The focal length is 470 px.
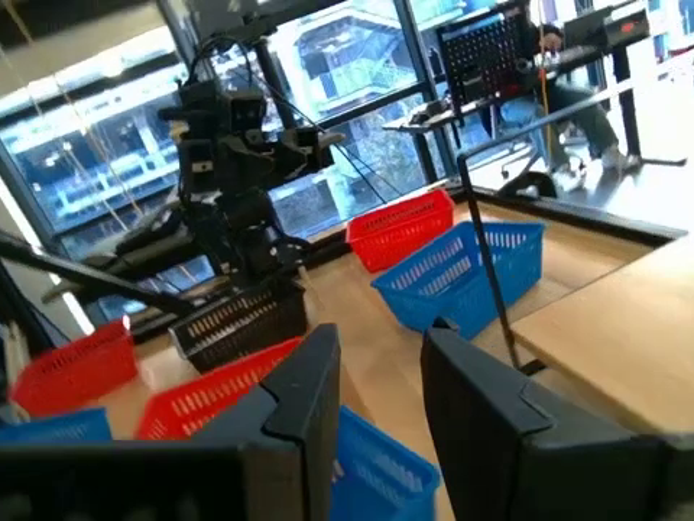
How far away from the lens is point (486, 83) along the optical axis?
7.669 ft

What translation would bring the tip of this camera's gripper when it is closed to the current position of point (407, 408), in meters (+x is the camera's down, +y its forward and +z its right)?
(0.101, 0.271, 0.040)

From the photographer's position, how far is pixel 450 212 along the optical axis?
2.131ft

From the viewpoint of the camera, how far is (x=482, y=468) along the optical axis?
0.07m

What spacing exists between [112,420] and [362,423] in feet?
1.25

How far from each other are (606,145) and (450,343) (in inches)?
148.47

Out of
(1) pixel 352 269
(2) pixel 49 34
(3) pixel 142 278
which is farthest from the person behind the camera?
(2) pixel 49 34

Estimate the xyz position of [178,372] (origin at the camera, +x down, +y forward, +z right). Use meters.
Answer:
(0.142, 0.588, -0.213)

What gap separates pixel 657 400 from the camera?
9.73 inches

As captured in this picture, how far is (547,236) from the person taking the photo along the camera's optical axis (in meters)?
0.57

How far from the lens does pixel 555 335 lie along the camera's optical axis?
0.32 metres

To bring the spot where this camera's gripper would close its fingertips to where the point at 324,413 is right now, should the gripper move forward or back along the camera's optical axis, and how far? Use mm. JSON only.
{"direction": "back", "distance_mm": 37}

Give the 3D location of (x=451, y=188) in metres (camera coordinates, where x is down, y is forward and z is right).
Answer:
(-0.126, 0.831, 0.184)

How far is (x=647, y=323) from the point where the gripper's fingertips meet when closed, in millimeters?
266

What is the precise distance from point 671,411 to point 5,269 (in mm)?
778

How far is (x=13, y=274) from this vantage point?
66.8 centimetres

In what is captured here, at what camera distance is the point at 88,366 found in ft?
1.96

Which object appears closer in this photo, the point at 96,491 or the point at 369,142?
the point at 96,491

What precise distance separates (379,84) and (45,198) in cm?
244.6

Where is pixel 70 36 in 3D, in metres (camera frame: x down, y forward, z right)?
(-1.415, 2.920, -1.754)

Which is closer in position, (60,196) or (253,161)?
(253,161)

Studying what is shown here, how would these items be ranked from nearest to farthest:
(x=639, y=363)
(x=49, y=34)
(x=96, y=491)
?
1. (x=96, y=491)
2. (x=639, y=363)
3. (x=49, y=34)

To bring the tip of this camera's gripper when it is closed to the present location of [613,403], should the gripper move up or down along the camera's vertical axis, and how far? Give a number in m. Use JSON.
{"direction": "down", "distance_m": 0.059}

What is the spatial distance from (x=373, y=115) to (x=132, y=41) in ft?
5.49

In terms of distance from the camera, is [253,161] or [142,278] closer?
[253,161]

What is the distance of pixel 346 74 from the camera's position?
328.7 cm

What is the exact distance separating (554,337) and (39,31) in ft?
11.79
